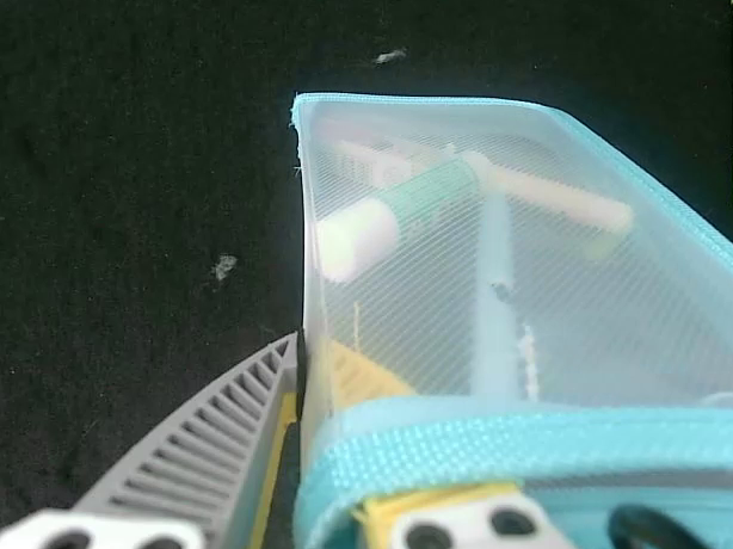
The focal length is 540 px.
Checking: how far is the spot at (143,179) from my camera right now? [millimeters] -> 270
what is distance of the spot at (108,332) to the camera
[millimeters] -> 265
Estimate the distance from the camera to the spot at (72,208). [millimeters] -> 270
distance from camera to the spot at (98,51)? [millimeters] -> 277
